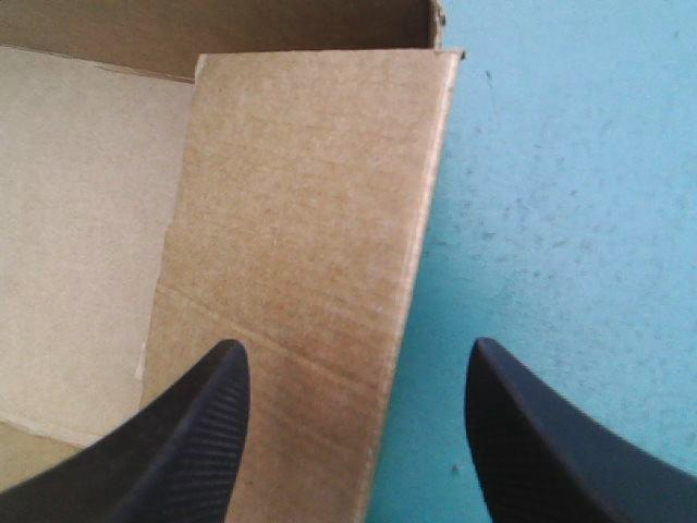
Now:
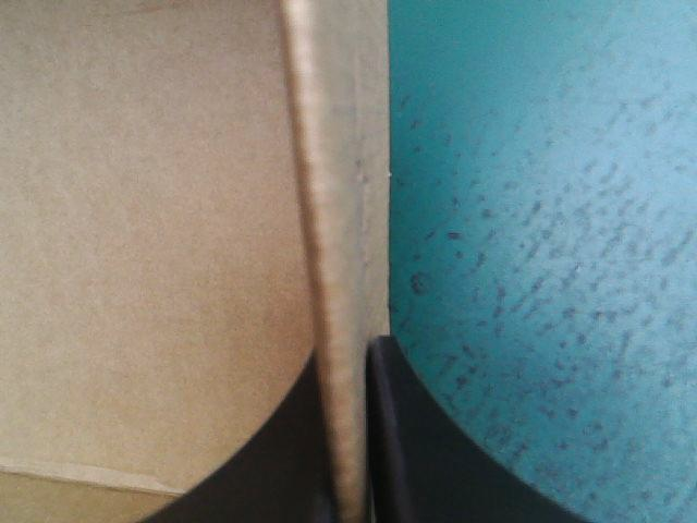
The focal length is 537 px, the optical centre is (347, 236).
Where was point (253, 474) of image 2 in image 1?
on the gripper
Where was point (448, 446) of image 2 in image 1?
on the gripper
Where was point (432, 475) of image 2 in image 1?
on the gripper
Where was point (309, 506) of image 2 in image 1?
on the gripper
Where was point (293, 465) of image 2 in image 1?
on the gripper
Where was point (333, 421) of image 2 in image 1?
on the gripper
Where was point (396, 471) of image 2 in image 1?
on the gripper
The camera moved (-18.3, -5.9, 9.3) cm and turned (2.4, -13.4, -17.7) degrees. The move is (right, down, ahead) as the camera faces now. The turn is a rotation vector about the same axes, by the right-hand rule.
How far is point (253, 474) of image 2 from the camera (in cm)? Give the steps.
Match in image 1: it moves with the camera, so can't triangulate
Estimated depth ≈ 7.0 cm
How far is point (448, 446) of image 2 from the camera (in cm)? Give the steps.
Match in image 1: it moves with the camera, so can't triangulate
Estimated depth ≈ 7.7 cm
